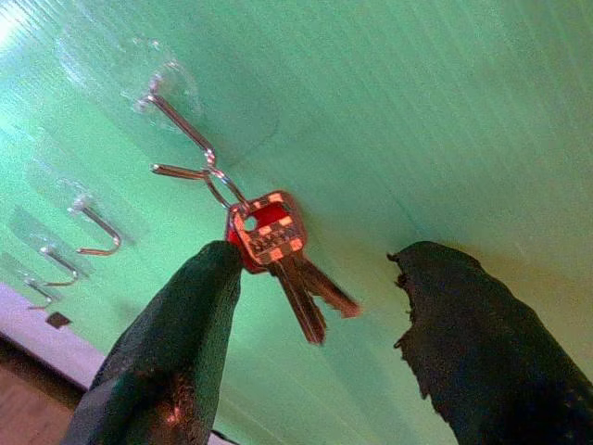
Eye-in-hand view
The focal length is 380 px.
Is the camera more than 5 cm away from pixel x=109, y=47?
yep
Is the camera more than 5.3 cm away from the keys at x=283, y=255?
yep
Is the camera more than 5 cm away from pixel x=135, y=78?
yep
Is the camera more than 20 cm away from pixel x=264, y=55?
nope
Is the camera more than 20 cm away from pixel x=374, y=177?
nope
